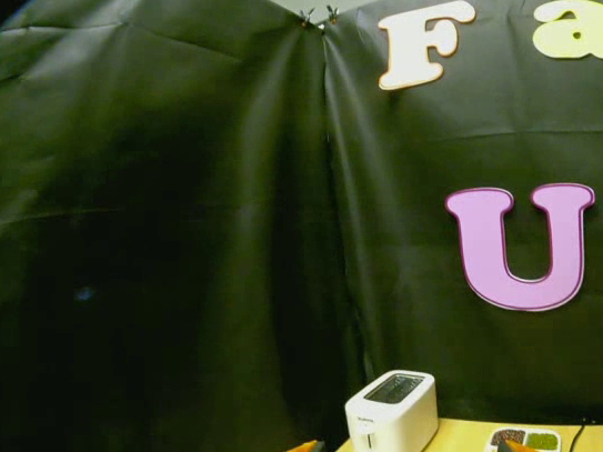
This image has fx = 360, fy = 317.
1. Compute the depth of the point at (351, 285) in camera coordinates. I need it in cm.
Somewhere near 92.2 cm.
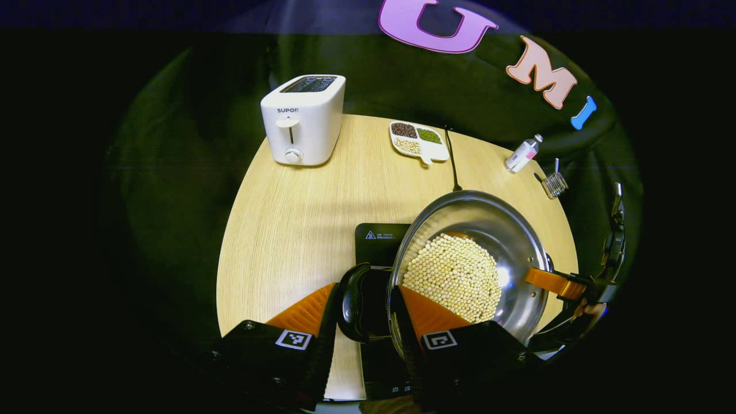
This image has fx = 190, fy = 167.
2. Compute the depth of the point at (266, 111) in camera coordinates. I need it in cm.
Somewhere near 20.3 cm.
